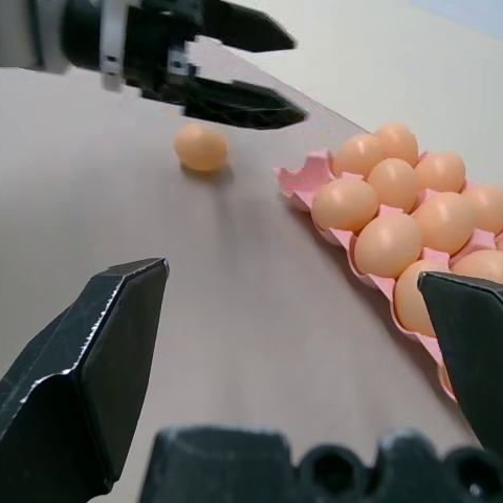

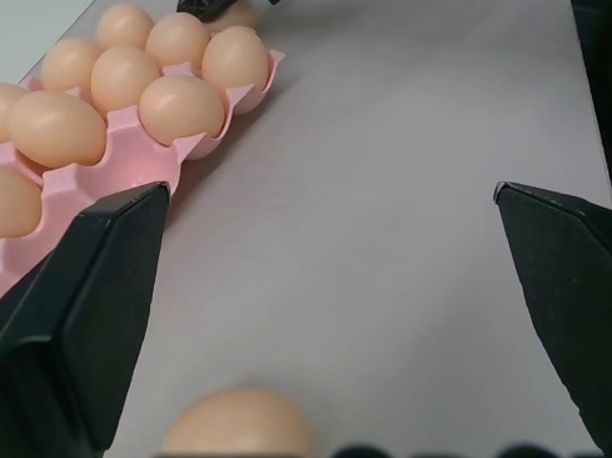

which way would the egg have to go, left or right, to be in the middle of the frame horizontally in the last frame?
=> Right
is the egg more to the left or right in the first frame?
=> Right
